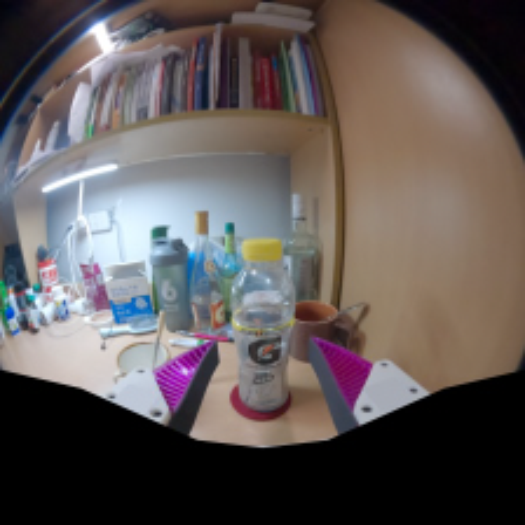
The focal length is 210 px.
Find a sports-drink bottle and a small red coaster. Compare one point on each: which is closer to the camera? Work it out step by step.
Sports-drink bottle: at (263, 324), depth ≈ 19.0 cm
Small red coaster: at (263, 416), depth ≈ 23.2 cm
Depths: 19.0 < 23.2
Answer: sports-drink bottle
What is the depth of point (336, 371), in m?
0.095
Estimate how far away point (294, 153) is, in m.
0.560
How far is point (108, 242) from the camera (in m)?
0.624
